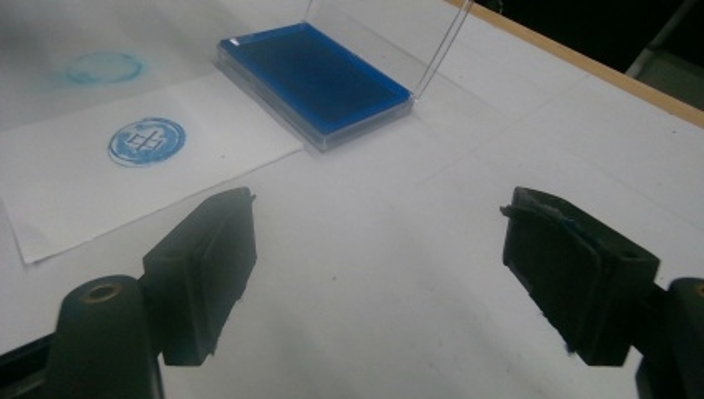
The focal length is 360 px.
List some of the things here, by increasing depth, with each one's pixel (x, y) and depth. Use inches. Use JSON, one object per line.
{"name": "white paper sheet", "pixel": [60, 190], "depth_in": 7.3}
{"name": "blue ink pad", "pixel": [146, 142], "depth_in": 8.6}
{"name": "blue ink pad", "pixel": [331, 95], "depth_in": 9.9}
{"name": "blue ink pad", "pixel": [98, 67], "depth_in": 10.3}

